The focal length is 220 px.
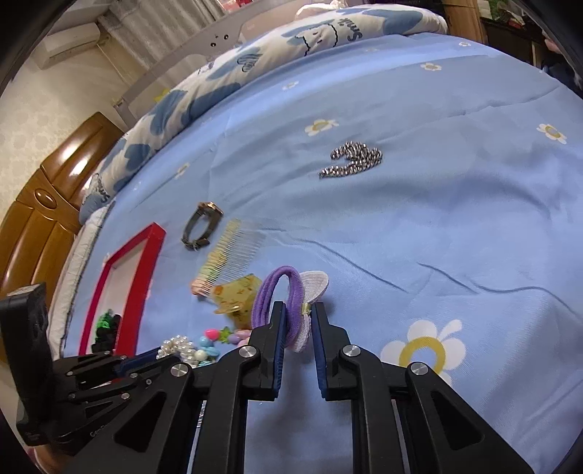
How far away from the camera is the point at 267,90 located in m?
0.52

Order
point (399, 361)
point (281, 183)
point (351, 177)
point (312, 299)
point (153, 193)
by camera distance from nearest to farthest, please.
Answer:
point (399, 361), point (312, 299), point (351, 177), point (281, 183), point (153, 193)

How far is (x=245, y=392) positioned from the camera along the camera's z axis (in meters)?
0.06

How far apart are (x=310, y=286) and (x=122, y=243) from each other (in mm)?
496

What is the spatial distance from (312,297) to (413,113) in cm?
25.6

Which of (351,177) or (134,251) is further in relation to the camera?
(134,251)

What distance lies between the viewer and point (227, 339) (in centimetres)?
15.7

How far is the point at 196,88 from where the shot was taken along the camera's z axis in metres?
0.62

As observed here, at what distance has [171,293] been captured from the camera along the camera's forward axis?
0.737 feet

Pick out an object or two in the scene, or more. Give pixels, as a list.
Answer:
- purple hair tie [280,291]
- patterned quilt [255,58]

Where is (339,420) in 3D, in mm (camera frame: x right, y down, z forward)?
(23, 93, 95)

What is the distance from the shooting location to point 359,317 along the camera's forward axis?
0.13 meters

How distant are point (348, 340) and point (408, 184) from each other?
13.7 cm

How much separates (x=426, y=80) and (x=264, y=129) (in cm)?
30.4

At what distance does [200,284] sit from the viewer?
0.20 meters

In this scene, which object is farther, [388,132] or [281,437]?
[388,132]

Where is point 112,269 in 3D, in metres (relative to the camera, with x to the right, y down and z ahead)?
(-0.396, 0.042, 0.362)

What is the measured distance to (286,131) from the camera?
0.31 m
